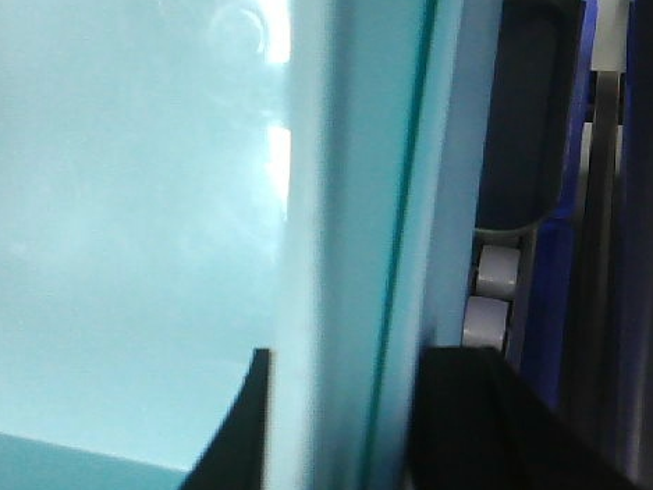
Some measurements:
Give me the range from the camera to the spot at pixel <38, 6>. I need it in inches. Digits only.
8.1
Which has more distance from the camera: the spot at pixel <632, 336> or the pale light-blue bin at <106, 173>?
spot at pixel <632, 336>
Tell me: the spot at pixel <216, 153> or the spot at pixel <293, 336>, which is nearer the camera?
spot at pixel <293, 336>
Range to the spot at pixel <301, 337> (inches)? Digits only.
2.9
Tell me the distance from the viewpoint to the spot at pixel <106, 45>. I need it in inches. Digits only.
7.9
